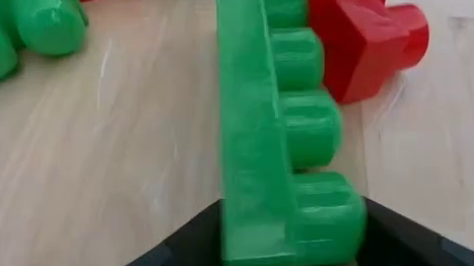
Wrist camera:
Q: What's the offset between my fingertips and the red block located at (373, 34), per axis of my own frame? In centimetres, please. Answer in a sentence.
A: Relative to the jaws and in their own frame, the red block located at (373, 34) is 3.0 cm to the right, 5.5 cm up and 2.8 cm forward.
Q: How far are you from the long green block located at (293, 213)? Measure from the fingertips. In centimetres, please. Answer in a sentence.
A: The long green block located at (293, 213) is located 2.6 cm from the end effector's fingertips.
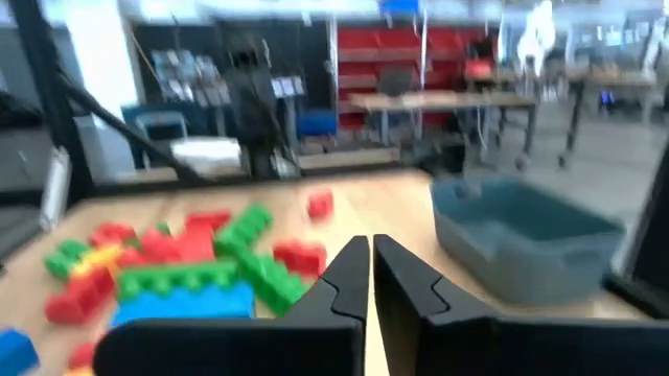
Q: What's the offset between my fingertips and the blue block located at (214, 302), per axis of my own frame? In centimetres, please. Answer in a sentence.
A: Relative to the jaws and in their own frame, the blue block located at (214, 302) is 13.1 cm to the left, 16.5 cm down and 17.8 cm forward.
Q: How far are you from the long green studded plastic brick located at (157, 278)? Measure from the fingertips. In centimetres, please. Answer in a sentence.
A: The long green studded plastic brick located at (157, 278) is located 34.7 cm from the end effector's fingertips.
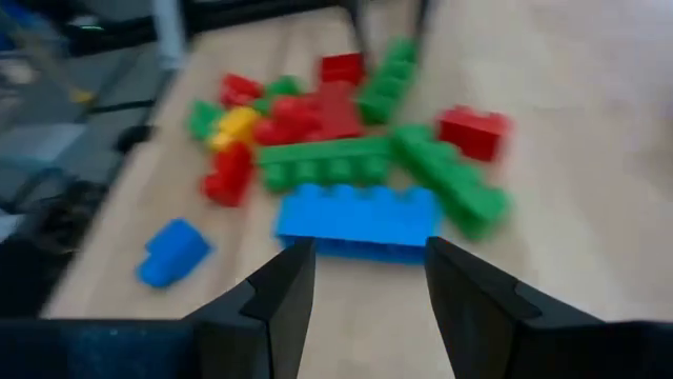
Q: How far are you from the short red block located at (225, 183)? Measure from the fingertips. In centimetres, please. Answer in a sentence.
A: The short red block located at (225, 183) is located 24.8 cm from the end effector's fingertips.
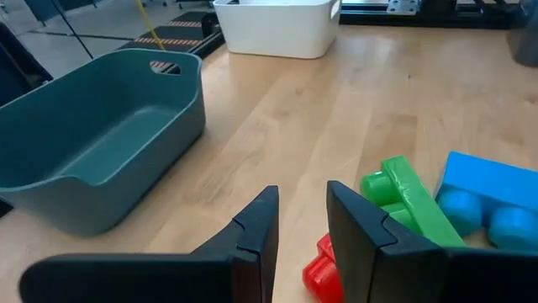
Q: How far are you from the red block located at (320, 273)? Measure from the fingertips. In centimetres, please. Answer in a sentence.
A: The red block located at (320, 273) is located 7.6 cm from the end effector's fingertips.
